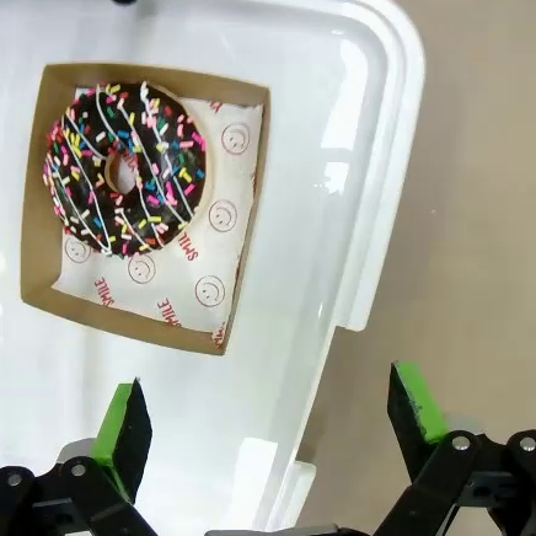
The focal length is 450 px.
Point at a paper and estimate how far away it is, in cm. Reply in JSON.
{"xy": [180, 284], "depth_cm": 25.7}
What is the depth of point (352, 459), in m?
0.28
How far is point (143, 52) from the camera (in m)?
0.24
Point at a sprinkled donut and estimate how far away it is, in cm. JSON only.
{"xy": [130, 123], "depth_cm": 20.9}
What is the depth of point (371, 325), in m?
0.26
